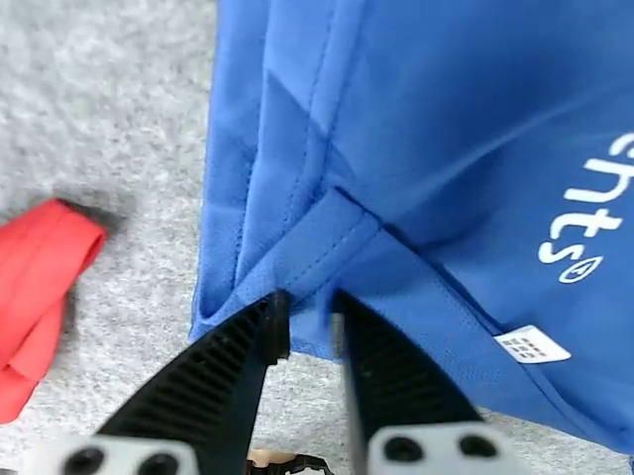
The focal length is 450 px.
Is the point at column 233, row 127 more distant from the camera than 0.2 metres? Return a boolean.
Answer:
false
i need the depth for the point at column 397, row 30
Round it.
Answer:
0.10 metres
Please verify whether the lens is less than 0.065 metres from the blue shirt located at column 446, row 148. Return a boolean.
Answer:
false
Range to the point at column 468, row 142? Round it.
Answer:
0.11 metres
